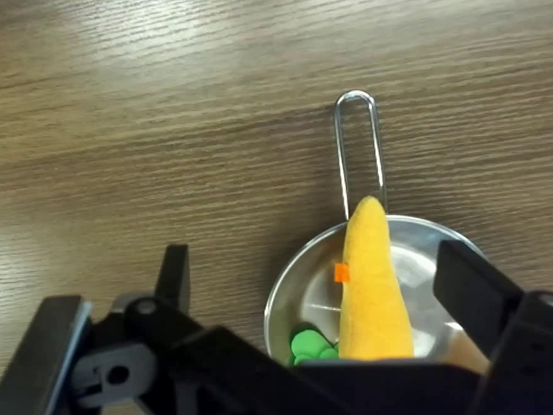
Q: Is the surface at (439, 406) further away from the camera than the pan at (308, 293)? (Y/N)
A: N.
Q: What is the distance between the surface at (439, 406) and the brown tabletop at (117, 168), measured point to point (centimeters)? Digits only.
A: 24.3
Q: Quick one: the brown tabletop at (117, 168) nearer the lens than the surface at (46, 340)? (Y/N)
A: N.
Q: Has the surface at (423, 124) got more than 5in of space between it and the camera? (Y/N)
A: Y.
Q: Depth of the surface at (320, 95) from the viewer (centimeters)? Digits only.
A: 27.2
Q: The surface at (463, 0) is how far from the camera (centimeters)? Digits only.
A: 26.1
